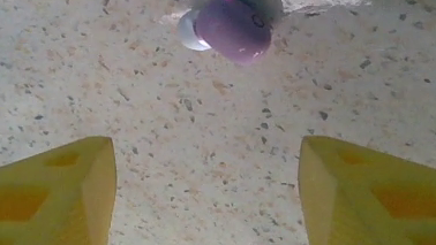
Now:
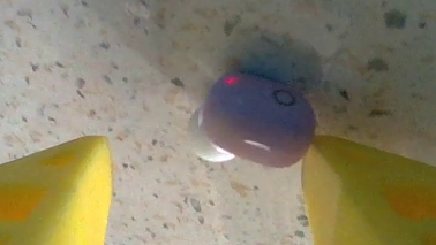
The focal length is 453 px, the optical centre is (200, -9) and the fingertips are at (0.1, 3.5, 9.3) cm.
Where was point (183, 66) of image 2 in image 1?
out of view
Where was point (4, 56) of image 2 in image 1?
out of view
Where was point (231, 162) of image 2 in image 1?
[212, 60]
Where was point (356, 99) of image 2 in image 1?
[295, 4]
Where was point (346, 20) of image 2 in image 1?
out of view
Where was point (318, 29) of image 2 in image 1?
out of view
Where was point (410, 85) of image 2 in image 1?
out of view
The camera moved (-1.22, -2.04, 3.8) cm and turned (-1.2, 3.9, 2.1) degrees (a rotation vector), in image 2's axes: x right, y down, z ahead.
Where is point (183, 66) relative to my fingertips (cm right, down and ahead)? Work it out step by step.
Same point in image 1: out of view, so can't triangulate
Estimated depth ≈ 9.4 cm
Right of the camera = (x - centre x) × depth / focal length = (183 - 200) × 9.4 / 453 = -0.4 cm
Down from the camera = (y - centre y) × depth / focal length = (66 - (-9)) × 9.4 / 453 = 1.6 cm
From the fingertips = (right, down, depth) - fingertips = (-0.4, 1.6, 9.4) - (0.1, 3.5, 9.3) = (-0.5, -1.9, 0.1) cm
Between the fingers? maybe
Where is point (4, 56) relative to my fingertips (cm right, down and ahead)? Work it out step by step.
Same point in image 1: out of view, so can't triangulate
Estimated depth ≈ 11.1 cm
Right of the camera = (x - centre x) × depth / focal length = (4 - 200) × 11.1 / 453 = -4.8 cm
Down from the camera = (y - centre y) × depth / focal length = (56 - (-9)) × 11.1 / 453 = 1.6 cm
From the fingertips = (right, down, depth) - fingertips = (-4.8, 1.6, 11.1) - (0.1, 3.5, 9.3) = (-4.9, -1.9, 1.8) cm
Between the fingers? no
